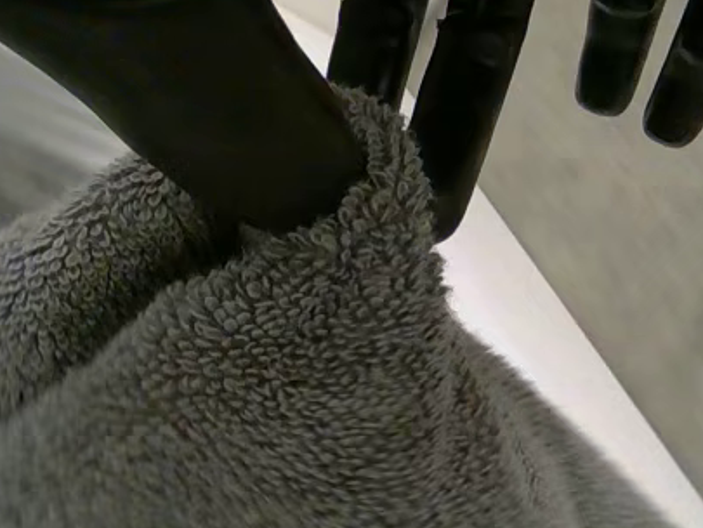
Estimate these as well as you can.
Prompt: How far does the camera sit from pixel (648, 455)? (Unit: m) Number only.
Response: 0.58

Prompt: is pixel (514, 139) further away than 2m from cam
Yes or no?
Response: no

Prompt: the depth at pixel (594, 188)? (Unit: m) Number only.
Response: 0.73

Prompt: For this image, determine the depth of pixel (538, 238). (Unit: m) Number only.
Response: 0.77

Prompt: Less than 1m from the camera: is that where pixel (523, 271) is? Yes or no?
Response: yes

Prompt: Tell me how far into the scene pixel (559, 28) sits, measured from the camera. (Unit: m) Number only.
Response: 0.81

